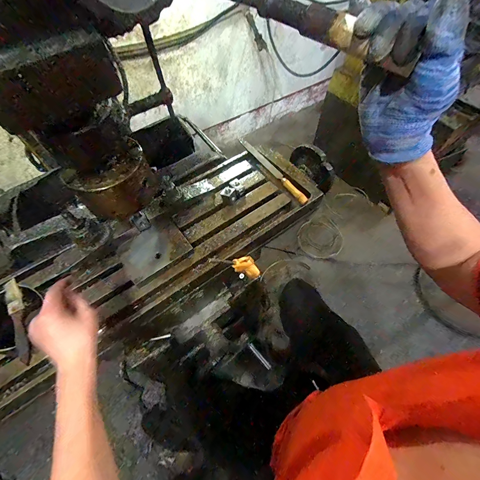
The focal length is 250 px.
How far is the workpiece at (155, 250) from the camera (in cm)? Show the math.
Endpoints: (123, 267), (180, 231)
Physical span ≈ 13.6 cm
Span in the image = √((180 − 123)² + (267 − 231)²) = 67 px
Distance from the camera = focal length × physical span / span in the image = 250 × 13.6 / 67 = 50.7 cm
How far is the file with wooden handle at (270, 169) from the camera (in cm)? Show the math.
Endpoints: (241, 138), (306, 203)
Physical span ≈ 23.1 cm
Span in the image = √((306 − 241)² + (203 − 138)²) = 92 px
Distance from the camera = focal length × physical span / span in the image = 250 × 23.1 / 92 = 62.8 cm
